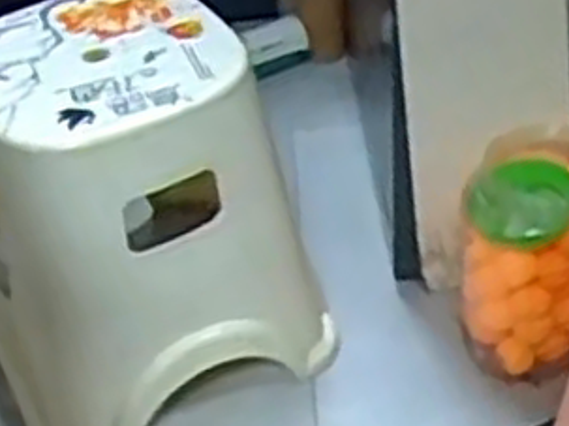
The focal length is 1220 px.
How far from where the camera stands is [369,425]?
48.95 inches

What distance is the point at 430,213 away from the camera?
4.195 ft

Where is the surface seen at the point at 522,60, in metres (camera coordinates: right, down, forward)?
(0.228, -0.146, 1.179)

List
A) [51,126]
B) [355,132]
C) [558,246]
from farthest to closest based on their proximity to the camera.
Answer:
[355,132]
[558,246]
[51,126]

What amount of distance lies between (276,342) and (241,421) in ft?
0.294

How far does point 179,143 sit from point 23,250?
182mm

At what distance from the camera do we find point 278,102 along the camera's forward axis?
1.685 m

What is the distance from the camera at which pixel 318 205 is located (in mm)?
1662

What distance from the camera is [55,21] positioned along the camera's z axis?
122.3 cm

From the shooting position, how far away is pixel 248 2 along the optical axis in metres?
2.143

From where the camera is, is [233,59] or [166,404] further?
[166,404]

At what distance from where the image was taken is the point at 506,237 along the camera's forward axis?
1200 mm

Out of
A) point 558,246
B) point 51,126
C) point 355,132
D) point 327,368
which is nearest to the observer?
point 51,126

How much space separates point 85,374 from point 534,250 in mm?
448

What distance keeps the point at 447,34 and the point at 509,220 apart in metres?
0.198

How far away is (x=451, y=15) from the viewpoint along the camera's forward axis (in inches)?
44.60

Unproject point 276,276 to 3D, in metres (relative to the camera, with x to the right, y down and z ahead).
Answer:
(-0.008, 0.065, 1.246)

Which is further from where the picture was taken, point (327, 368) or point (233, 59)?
point (327, 368)

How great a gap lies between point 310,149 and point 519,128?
0.492 m

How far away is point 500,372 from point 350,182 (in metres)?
0.464

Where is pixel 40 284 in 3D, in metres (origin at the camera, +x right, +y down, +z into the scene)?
(-0.227, 0.067, 1.134)

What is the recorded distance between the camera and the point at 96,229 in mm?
1108

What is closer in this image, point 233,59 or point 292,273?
point 233,59
